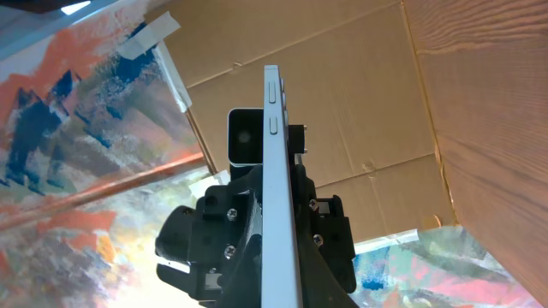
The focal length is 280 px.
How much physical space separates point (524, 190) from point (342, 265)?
16.05 inches

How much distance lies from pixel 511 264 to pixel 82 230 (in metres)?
1.20

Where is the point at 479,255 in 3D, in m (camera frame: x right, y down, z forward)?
(0.587, 0.289, 0.774)

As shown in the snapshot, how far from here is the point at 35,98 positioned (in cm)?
83.9

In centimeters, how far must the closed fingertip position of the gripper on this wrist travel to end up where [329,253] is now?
9.1

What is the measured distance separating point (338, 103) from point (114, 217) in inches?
31.83

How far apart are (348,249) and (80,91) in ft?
2.99

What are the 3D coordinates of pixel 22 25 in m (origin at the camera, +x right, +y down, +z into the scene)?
(-0.699, -0.359, 0.775)

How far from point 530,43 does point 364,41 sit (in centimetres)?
38.3

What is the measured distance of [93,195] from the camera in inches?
35.91

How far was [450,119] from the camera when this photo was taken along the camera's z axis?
0.58 meters

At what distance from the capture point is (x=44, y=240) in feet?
3.27

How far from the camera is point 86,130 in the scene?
843 mm

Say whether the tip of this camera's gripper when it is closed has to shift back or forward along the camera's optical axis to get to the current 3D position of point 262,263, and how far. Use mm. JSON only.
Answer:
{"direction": "back", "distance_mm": 22}

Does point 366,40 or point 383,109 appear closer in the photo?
point 366,40

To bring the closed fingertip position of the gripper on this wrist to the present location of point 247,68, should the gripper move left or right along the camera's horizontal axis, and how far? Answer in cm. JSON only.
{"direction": "left", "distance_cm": 6.2}

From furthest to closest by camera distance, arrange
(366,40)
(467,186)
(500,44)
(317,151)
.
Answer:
(317,151), (366,40), (467,186), (500,44)

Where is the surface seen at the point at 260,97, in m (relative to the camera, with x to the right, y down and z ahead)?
(-0.028, -0.144, 0.733)

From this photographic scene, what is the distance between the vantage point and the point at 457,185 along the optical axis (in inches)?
25.96

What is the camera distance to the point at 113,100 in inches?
31.47

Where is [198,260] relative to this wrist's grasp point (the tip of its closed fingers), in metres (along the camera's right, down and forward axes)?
(-0.045, 0.032, 0.076)

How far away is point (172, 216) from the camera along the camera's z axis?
0.25 meters

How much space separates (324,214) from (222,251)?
7.1cm

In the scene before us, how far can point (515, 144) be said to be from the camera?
0.39m

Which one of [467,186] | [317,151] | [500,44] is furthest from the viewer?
[317,151]

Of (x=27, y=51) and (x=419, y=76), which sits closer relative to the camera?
(x=419, y=76)

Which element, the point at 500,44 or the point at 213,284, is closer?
the point at 213,284
